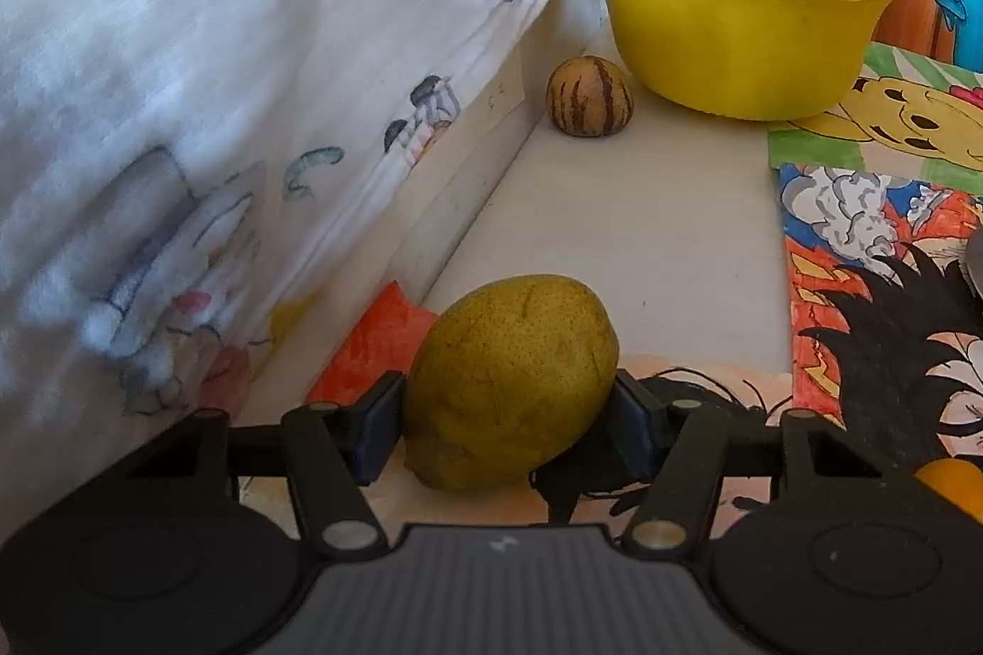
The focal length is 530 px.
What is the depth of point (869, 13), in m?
0.21
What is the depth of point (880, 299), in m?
0.18
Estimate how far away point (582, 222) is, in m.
0.25
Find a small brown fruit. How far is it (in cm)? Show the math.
Position in the image: (589, 93)
Edge pixels: (546, 96), (631, 96)
Apparent span = 631 - 546 = 85 px
Physical span ≈ 4.9 cm
Distance from the camera = focal length · physical span / apparent span = 530 · 4.9 / 85 = 30.6 cm
